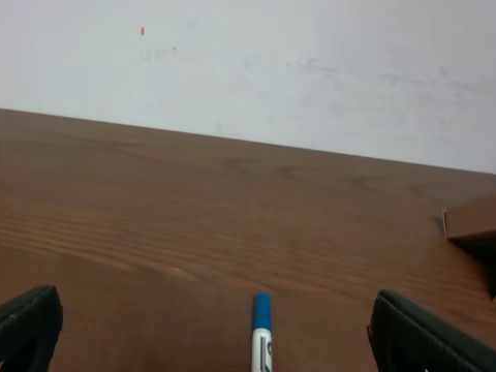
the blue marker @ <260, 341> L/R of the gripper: right
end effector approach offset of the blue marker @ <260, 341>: 10.6 centimeters
